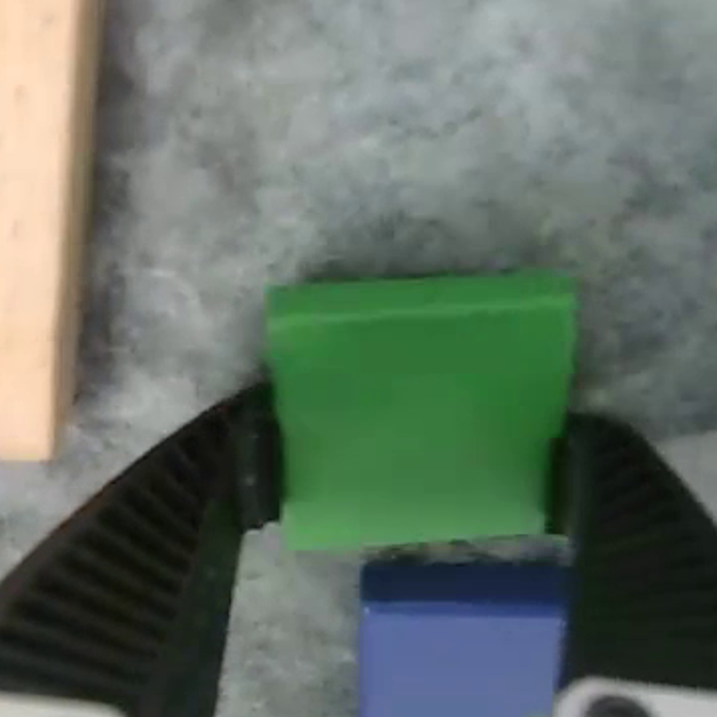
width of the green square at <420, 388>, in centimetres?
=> Approx. 3.4 centimetres
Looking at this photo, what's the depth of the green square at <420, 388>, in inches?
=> Approx. 4.2 inches
